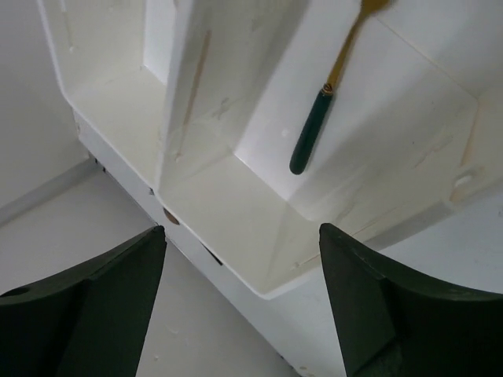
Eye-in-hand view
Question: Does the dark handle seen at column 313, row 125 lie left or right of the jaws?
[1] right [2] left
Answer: 1

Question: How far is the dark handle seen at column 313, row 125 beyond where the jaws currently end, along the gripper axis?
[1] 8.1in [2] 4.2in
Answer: 2

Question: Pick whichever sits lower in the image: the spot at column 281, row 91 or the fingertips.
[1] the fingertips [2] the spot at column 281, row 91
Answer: 1

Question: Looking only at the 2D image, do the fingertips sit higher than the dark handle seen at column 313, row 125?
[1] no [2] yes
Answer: 1

